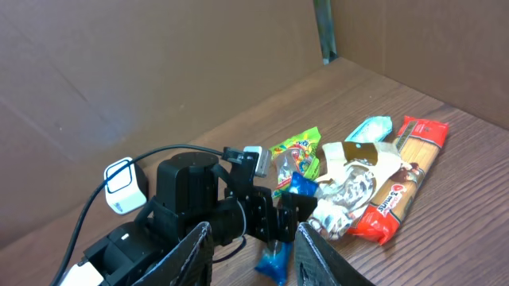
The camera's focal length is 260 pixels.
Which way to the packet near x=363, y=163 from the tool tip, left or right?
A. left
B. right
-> B
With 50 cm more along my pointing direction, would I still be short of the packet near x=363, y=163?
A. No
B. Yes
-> A
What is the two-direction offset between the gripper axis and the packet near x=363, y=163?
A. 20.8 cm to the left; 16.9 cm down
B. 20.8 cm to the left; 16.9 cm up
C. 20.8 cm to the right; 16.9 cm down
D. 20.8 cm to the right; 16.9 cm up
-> C
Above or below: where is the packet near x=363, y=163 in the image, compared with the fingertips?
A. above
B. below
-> A
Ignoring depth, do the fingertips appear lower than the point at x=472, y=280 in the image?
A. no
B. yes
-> A
